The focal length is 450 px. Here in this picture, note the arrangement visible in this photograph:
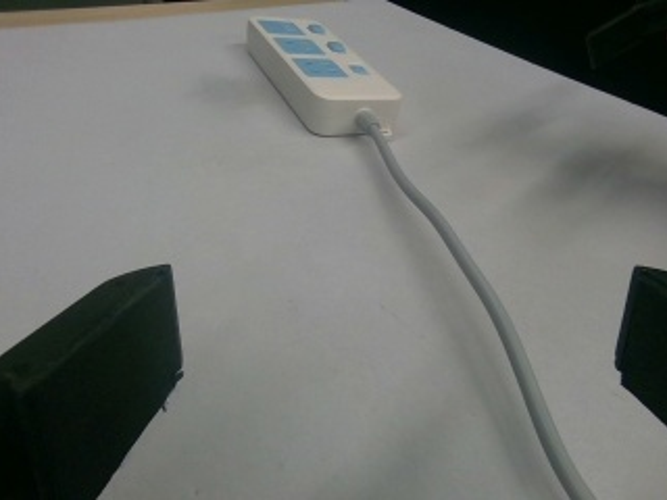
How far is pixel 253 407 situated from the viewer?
0.532 ft

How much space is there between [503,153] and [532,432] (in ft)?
0.78

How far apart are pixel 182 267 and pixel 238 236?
0.03 meters

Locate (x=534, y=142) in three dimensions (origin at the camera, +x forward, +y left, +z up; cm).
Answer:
(37.7, -17.2, 9.2)

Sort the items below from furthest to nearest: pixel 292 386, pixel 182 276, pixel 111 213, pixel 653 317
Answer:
pixel 111 213, pixel 182 276, pixel 292 386, pixel 653 317

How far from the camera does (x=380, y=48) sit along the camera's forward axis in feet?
1.60

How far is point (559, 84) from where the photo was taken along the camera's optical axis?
51.3cm

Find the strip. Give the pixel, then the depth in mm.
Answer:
[322,71], 330 mm

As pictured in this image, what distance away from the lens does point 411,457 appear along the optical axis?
0.16 metres

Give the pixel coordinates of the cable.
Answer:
(478,282)

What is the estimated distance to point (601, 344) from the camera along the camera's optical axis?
213 millimetres

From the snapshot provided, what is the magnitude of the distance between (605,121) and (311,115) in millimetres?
325

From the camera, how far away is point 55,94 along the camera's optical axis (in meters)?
0.30

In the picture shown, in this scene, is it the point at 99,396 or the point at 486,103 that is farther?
the point at 486,103

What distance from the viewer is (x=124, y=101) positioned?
31.0 centimetres

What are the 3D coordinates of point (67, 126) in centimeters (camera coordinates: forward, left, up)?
(27.7, 16.0, 7.5)

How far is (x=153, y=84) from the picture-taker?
336 mm

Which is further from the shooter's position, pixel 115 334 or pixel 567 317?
pixel 567 317

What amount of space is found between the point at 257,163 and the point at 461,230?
130mm
